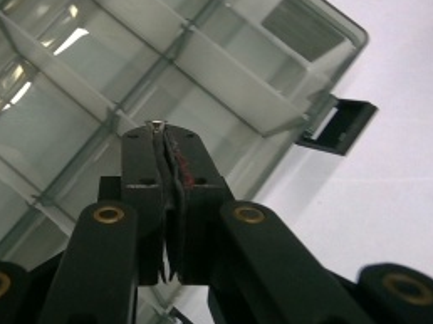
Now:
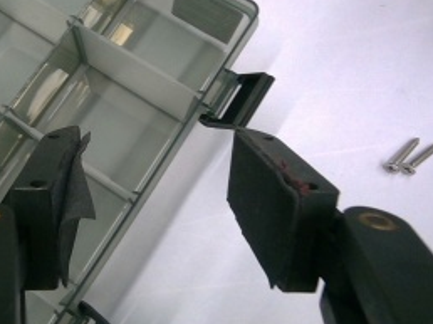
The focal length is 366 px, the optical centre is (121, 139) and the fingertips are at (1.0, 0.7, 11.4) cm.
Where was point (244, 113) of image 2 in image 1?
[348, 140]
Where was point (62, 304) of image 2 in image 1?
[162, 306]
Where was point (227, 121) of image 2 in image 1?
[325, 144]
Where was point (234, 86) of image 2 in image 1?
[328, 109]
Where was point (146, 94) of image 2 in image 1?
[233, 104]
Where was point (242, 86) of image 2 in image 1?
[338, 110]
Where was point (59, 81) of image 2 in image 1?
[150, 79]
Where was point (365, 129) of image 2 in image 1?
[428, 161]
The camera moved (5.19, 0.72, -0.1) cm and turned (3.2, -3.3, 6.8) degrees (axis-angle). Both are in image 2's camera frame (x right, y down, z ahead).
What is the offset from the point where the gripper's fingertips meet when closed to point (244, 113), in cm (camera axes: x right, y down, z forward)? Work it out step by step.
Match in image 1: (348, 140)
Lens distortion: small
Without the rotation = (348, 140) rotated by (-3.2, 3.3, -6.8) degrees = (378, 132)
Parallax in x = 378 - 244 = 134 px
Pixels from centre = 378 - 121 = 257 px
Depth = (focal length * move right - pixels from centre * move ahead) / parallax = (366 * 5.19 - 257 * (-0.1)) / 134 = (1899.54 - (-25.7)) / 134 = 1925.24 / 134 = 14.4 cm
Right of the camera = (x - centre x) * depth / focal length = (244 - 121) * 14.4 / 366 = 4.8 cm
Down from the camera = (y - centre y) * depth / focal length = (113 - 139) * 14.4 / 366 = -1.0 cm
From the fingertips = (right, down, depth) - fingertips = (4.8, -1.0, 14.4) - (1.0, 0.7, 11.4) = (3.8, -1.7, 3.0) cm
Is that point where the fingertips would close? no
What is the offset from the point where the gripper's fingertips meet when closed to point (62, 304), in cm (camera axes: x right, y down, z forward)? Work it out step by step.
Match in image 1: (162, 306)
Lens distortion: small
Without the rotation = (162, 306) rotated by (-3.2, 3.3, -6.8) degrees = (206, 326)
Parallax in x = 206 - 62 = 144 px
Pixels from centre = 206 - 121 = 85 px
Depth = (focal length * move right - pixels from centre * move ahead) / parallax = (366 * 5.19 - 85 * (-0.1)) / 144 = (1899.54 - (-8.5)) / 144 = 1908.04 / 144 = 13.3 cm
Right of the camera = (x - centre x) * depth / focal length = (62 - 121) * 13.3 / 366 = -2.1 cm
Down from the camera = (y - centre y) * depth / focal length = (304 - 139) * 13.3 / 366 = 6.0 cm
From the fingertips = (right, down, depth) - fingertips = (-2.1, 6.0, 13.3) - (1.0, 0.7, 11.4) = (-3.1, 5.3, 1.9) cm
Is that point where the fingertips would close? no
